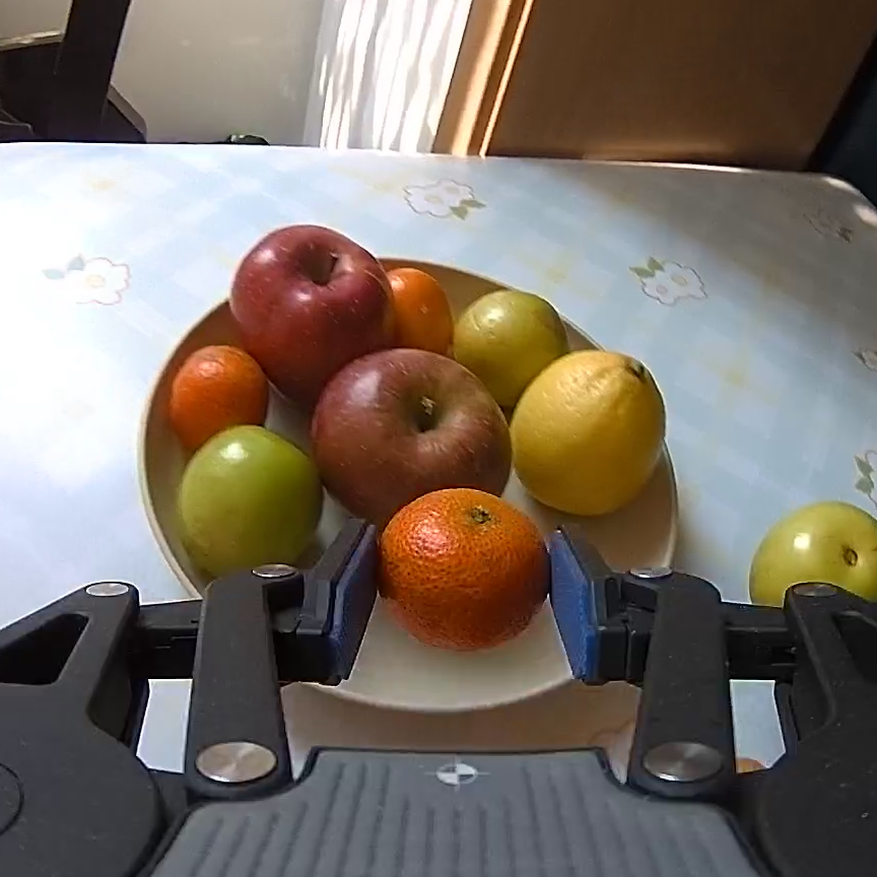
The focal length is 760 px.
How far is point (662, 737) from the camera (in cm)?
6.5
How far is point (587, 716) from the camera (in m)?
0.24
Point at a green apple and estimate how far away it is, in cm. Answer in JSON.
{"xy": [825, 540], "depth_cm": 20.0}
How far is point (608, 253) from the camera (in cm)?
42.2
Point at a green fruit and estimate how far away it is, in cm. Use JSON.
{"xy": [510, 334], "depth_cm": 29.0}
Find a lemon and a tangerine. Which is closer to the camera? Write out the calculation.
Lemon: pixel (588, 425), depth ~ 25.2 cm
Tangerine: pixel (464, 571), depth ~ 14.3 cm
Comparison: 14.3 < 25.2
Answer: tangerine
